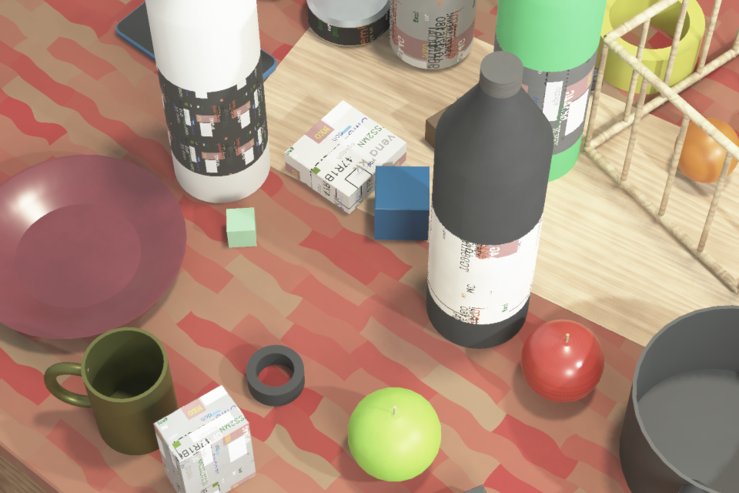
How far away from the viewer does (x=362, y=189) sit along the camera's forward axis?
1.387 metres

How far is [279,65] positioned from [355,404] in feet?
1.233

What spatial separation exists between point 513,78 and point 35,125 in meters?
0.558

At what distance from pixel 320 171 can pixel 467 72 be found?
0.649 feet

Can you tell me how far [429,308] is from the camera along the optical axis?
52.09 inches

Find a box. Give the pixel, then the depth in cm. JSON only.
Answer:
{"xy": [344, 155], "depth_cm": 139.8}

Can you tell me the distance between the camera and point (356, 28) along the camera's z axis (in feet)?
4.870

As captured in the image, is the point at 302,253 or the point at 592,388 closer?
the point at 592,388

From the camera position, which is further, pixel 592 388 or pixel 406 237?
pixel 406 237

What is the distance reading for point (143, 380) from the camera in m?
1.291

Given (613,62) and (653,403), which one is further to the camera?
(613,62)

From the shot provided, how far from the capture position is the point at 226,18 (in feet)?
3.985

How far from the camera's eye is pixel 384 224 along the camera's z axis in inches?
53.56

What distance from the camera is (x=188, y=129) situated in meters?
1.323

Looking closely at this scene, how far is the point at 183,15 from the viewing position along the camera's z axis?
3.963 feet

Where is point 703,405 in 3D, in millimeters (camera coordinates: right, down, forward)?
(275, 131, 1282)

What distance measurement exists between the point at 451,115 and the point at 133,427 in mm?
353

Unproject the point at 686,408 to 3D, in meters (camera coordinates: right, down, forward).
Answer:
(0.261, 0.133, 1.280)
